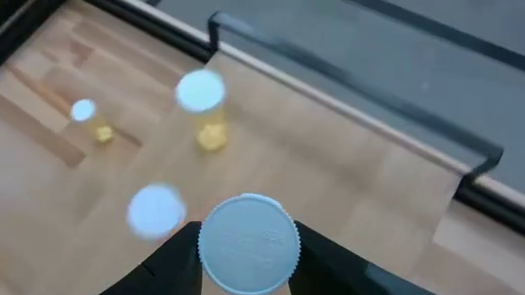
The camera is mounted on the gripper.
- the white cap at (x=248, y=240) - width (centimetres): 2.7
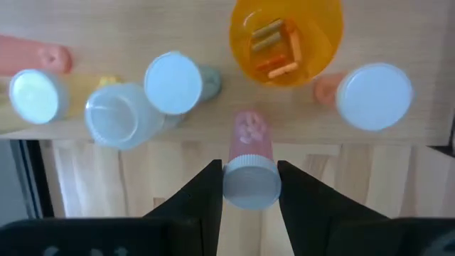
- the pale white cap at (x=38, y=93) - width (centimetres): 2.7
